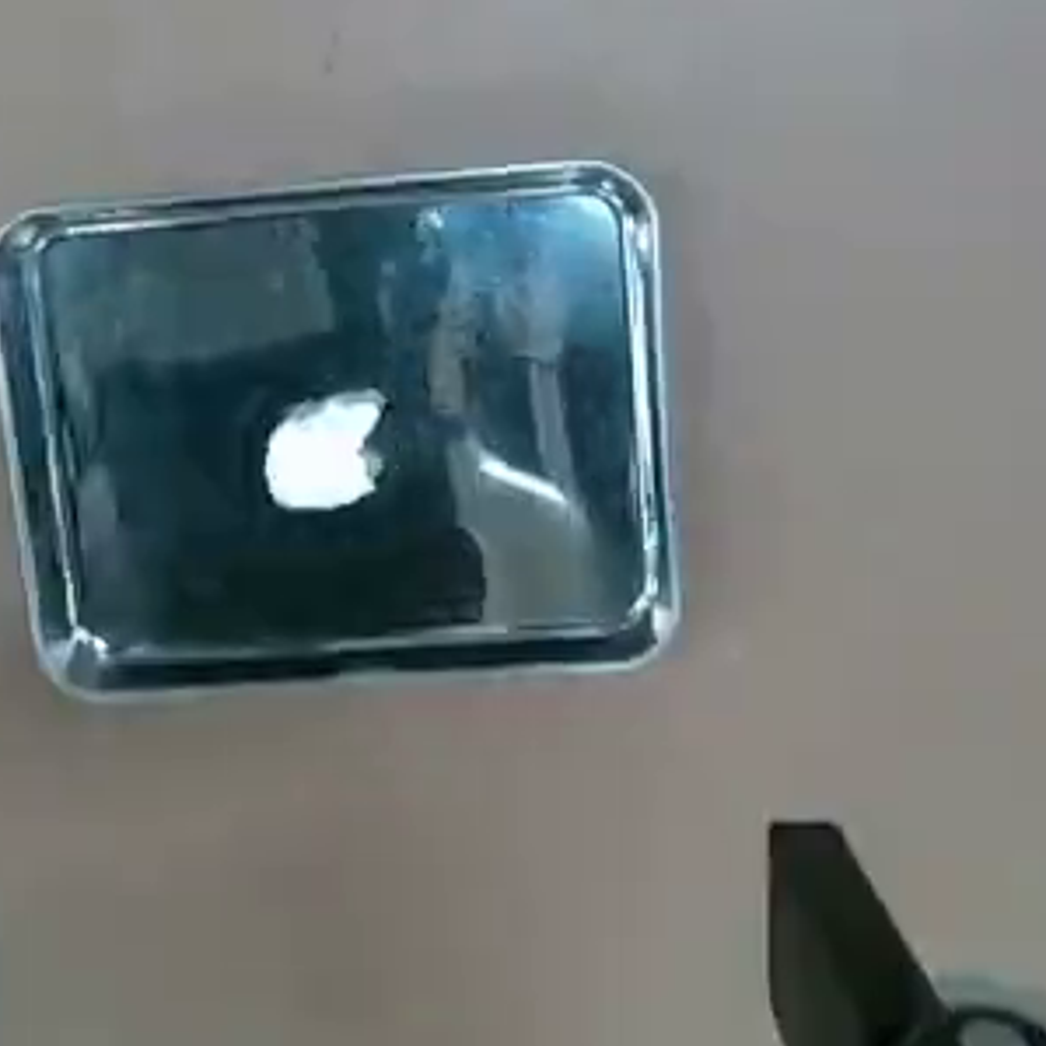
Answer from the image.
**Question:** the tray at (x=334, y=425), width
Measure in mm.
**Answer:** 269 millimetres

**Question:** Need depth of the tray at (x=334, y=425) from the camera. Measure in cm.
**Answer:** 55.2 centimetres

